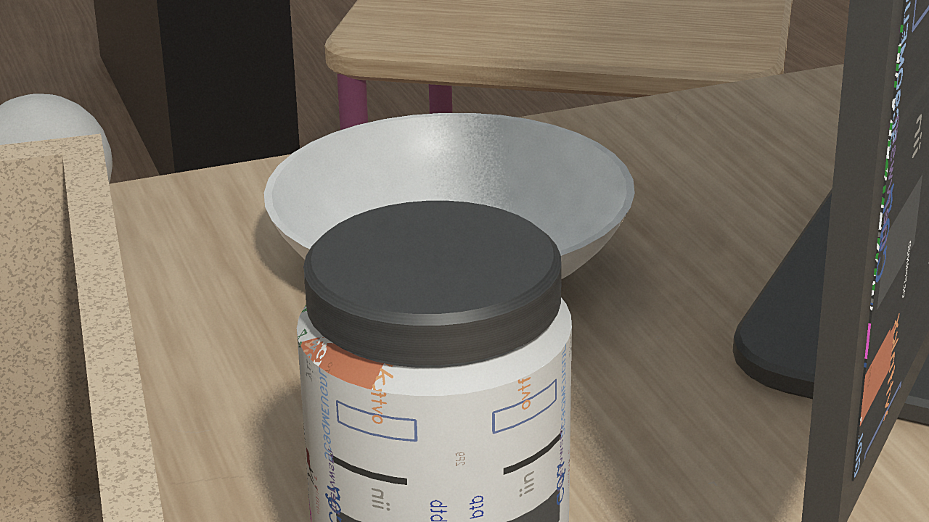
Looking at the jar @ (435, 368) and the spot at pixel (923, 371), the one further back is the spot at pixel (923, 371).
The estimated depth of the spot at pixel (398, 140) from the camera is 0.72 m.
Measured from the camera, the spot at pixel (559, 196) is 0.70 m away.
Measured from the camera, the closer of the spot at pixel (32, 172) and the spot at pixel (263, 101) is the spot at pixel (32, 172).
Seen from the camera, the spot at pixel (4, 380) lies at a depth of 0.52 m.
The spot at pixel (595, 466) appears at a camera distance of 0.56 m.
